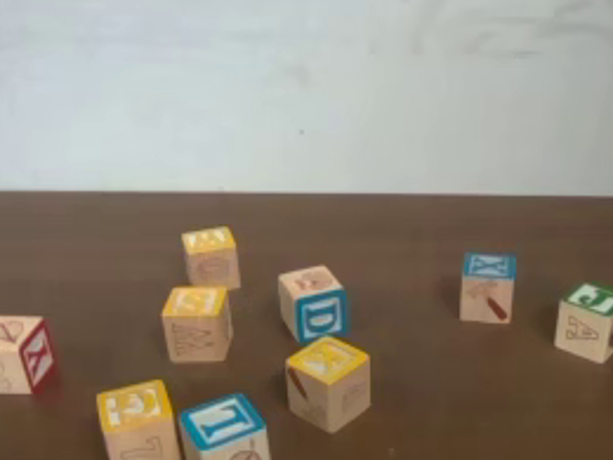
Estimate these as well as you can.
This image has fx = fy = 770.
The cube at <326, 371> is roughly four centimetres across.
The range from the camera to the cube at <326, 371> is thirty-six centimetres.
